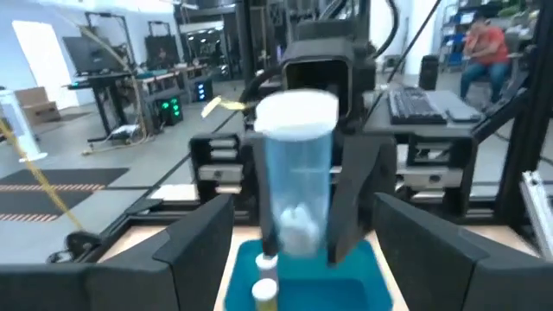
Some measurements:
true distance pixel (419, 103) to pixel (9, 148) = 18.3 ft
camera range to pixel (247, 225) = 1.8 ft
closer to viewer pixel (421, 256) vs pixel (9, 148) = pixel (421, 256)
